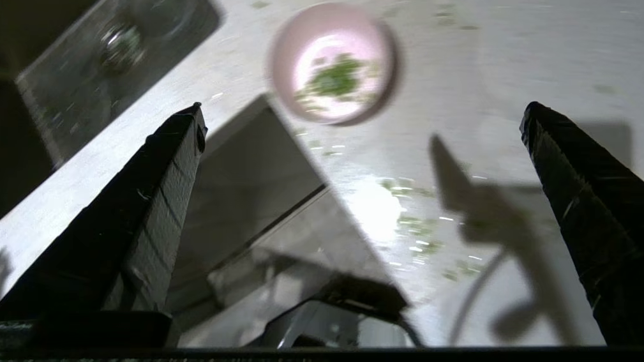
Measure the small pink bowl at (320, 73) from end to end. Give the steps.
True span ≈ 12.7 cm
Edges: (287, 106), (374, 20)
Apparent span = √((374 - 287)² + (106 - 20)²) = 122 px
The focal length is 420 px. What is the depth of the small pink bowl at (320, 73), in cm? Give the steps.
Distance from the camera = focal length · true span / apparent span = 420 · 12.7 / 122 = 43.7 cm
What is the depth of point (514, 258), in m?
0.364
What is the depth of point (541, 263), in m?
0.357
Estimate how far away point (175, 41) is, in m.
0.774
